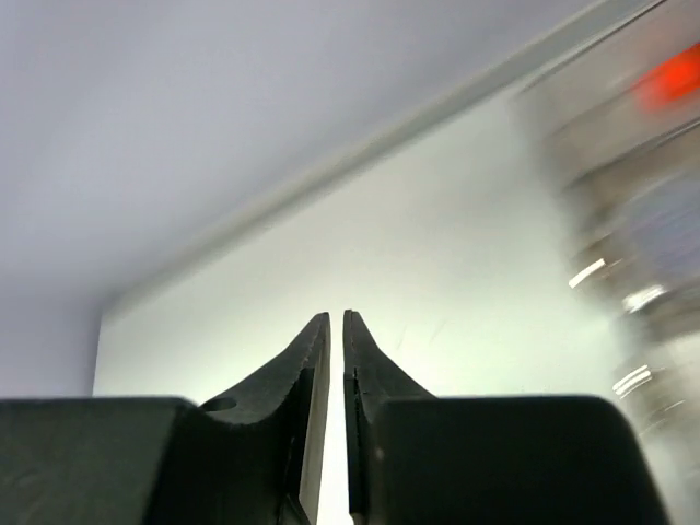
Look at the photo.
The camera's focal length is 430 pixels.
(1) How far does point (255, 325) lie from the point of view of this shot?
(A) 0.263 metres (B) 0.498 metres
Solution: (B) 0.498 metres
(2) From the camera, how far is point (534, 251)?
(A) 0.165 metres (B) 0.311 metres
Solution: (B) 0.311 metres
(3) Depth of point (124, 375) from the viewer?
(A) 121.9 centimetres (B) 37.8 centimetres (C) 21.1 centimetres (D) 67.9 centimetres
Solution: (D) 67.9 centimetres
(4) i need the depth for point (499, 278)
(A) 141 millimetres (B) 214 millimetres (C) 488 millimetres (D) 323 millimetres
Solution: (D) 323 millimetres
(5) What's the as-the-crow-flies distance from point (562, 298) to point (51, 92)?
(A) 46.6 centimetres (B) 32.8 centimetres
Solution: (A) 46.6 centimetres
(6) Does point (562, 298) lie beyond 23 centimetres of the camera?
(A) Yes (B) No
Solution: (A) Yes
